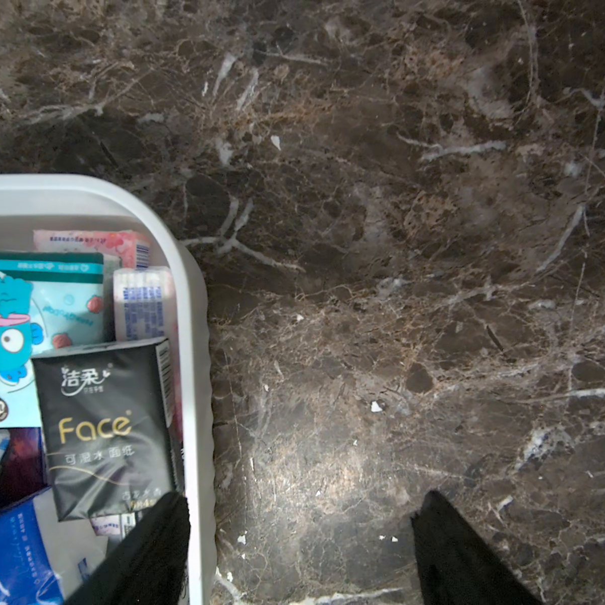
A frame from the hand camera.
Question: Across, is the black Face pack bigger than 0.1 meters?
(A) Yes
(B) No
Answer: (B) No

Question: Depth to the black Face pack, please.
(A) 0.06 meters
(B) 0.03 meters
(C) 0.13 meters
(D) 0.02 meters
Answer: (C) 0.13 meters

